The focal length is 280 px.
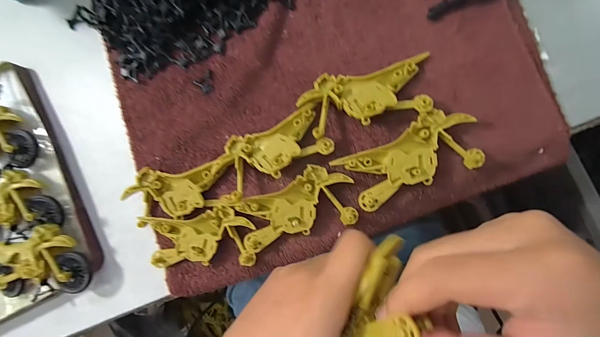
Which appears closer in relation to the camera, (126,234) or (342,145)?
(342,145)

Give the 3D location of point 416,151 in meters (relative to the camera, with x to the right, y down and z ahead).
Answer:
(0.090, -0.013, 0.213)

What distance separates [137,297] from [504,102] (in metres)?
0.361

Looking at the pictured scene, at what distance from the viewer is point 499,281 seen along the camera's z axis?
0.102 meters

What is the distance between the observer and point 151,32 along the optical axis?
248 mm

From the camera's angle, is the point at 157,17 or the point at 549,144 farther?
the point at 157,17

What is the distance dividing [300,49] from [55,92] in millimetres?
262

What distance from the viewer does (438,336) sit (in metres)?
0.120

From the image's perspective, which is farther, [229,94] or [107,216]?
[107,216]

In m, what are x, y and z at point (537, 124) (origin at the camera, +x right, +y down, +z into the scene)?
(0.178, -0.033, 0.206)

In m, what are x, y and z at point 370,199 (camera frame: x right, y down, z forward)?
(0.056, 0.025, 0.221)

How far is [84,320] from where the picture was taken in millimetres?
274

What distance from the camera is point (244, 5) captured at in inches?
9.36

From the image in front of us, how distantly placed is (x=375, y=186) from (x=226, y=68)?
0.168 metres

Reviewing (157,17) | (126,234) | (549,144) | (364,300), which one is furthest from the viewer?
(126,234)

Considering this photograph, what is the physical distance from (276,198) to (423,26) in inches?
7.25

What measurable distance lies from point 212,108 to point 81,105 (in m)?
0.161

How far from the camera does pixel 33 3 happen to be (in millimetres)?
290

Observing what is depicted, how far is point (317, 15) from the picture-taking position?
23.8 cm

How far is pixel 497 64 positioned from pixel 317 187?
0.167 metres

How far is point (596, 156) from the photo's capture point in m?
0.304

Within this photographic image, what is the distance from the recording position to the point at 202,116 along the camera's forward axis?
245 mm

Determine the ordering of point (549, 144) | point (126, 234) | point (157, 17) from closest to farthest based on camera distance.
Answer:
point (549, 144) → point (157, 17) → point (126, 234)
